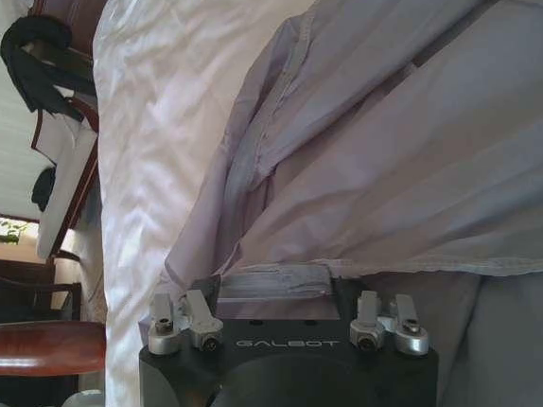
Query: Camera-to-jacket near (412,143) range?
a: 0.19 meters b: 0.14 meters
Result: a
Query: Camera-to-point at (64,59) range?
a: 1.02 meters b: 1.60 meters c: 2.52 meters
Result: c
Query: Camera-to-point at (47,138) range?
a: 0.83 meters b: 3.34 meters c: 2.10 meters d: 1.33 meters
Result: b
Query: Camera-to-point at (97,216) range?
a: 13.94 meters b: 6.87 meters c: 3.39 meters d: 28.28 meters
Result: c
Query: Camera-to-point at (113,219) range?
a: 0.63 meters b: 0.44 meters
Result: a
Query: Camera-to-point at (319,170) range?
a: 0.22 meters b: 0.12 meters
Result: a
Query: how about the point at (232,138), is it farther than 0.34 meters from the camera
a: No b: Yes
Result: a
